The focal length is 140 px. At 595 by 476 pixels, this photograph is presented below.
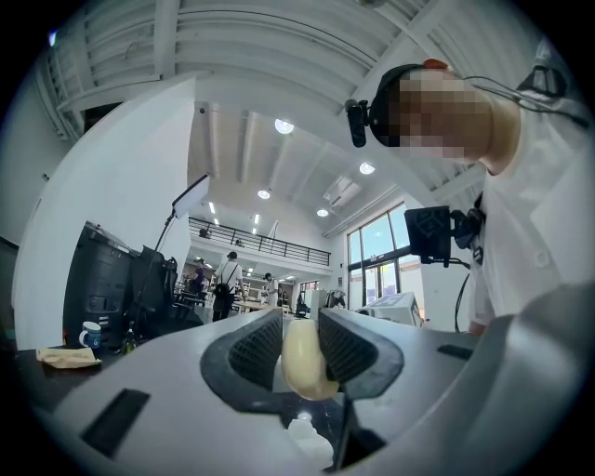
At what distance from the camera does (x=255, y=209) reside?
21.620 feet

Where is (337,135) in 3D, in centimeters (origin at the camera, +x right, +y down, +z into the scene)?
(38.0, -102.0, 115.2)

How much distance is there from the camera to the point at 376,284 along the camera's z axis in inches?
182.63

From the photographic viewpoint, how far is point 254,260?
18.505 feet

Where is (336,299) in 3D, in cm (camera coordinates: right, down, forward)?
(154.1, 249.1, 544.8)

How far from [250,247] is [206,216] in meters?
3.37

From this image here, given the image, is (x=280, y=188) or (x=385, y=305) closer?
(x=385, y=305)

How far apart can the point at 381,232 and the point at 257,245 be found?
5.27m

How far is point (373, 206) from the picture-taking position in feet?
17.10

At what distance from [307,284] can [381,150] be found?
6674 mm

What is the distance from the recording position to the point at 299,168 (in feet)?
17.22

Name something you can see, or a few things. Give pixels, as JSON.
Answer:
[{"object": "soap", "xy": [307, 359]}]

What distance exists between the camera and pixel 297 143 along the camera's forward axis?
432.3 centimetres

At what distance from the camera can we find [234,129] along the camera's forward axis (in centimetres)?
402.6

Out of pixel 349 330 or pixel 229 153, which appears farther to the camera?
pixel 229 153

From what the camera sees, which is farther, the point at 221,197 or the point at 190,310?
the point at 221,197

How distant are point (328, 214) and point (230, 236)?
4919mm

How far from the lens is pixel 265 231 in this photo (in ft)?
23.70
